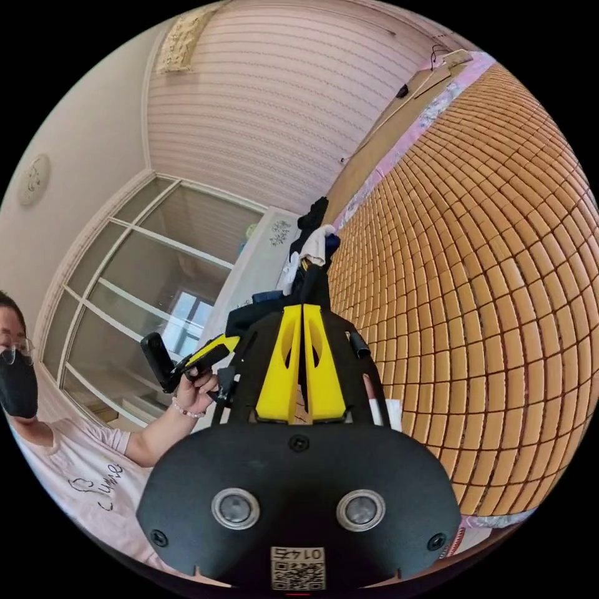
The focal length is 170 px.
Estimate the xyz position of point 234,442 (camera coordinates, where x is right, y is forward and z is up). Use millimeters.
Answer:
(-19, 43, -43)

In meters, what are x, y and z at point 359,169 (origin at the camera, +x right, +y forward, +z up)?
(0.358, 0.789, 0.777)

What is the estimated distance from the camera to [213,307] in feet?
3.76

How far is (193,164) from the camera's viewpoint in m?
1.15

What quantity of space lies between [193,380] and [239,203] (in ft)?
5.64

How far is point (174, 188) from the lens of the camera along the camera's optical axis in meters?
1.25

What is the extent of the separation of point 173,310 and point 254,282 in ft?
2.09

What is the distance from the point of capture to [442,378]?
158 mm

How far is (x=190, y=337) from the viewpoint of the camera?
1.06 m

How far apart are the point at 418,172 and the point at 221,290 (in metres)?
1.26

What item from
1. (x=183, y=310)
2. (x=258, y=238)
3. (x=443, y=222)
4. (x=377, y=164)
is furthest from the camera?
(x=258, y=238)

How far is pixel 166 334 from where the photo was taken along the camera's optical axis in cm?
100.2

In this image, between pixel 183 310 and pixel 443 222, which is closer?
pixel 443 222

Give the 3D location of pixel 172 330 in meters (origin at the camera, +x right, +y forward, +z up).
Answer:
(-0.877, 1.037, -0.178)

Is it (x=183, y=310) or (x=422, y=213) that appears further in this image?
(x=183, y=310)

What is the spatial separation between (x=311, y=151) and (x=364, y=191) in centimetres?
96.7

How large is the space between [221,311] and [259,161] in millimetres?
1308

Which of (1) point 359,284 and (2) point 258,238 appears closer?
(1) point 359,284

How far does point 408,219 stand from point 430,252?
0.408 ft

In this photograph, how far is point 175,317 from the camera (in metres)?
1.06

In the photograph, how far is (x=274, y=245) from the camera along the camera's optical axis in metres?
1.42

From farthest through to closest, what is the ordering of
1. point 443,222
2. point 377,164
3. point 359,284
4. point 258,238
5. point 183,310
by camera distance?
1. point 258,238
2. point 183,310
3. point 377,164
4. point 359,284
5. point 443,222

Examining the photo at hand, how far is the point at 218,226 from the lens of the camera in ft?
4.53
